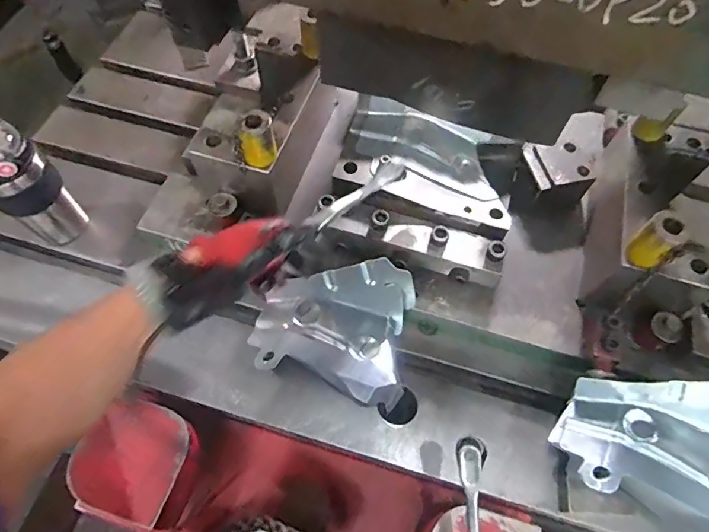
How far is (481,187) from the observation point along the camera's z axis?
24.06 inches

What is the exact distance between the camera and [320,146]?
27.86 inches

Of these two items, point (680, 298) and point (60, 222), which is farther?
point (60, 222)

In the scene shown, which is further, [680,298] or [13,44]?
[13,44]

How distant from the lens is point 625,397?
1.642 ft

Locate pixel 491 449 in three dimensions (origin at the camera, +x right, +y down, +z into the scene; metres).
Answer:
(0.170, 0.227, 0.558)

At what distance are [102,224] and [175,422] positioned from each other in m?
0.327

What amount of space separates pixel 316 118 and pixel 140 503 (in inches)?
21.50

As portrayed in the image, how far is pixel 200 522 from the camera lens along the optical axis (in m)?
0.553

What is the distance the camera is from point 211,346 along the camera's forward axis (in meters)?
0.579

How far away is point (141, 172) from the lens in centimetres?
72.0

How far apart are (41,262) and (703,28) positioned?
29.82 inches

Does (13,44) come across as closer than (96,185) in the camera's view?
No

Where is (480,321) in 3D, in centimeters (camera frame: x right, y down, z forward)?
(16.2, 7.1, 58.1)

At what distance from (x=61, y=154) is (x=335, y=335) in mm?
487

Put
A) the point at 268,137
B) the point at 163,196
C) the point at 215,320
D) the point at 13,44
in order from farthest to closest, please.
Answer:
the point at 13,44 → the point at 163,196 → the point at 215,320 → the point at 268,137

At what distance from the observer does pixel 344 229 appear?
0.589 m

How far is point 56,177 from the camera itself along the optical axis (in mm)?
593

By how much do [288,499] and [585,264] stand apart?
49.5cm

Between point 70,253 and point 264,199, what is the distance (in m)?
0.298

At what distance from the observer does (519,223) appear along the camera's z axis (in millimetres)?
637

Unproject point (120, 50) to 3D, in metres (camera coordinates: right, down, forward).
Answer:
(-0.418, -0.385, 0.828)

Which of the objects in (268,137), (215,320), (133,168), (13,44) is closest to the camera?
(268,137)
